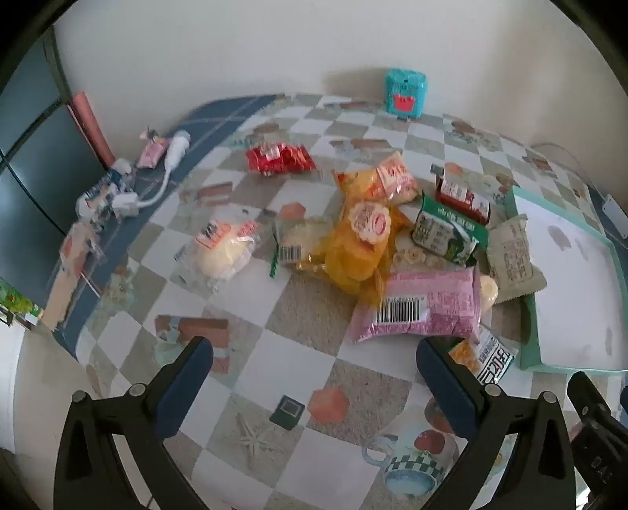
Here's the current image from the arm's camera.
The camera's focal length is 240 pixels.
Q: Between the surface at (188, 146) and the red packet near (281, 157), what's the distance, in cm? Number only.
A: 27.2
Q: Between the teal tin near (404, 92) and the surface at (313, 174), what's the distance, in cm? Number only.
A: 26.3
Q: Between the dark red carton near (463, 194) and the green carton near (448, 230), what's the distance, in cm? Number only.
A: 8.1
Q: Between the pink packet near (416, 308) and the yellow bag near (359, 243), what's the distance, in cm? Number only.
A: 6.2
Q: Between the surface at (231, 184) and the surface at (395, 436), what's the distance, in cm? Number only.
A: 34.4
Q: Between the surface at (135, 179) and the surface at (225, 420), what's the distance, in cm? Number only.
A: 47.0
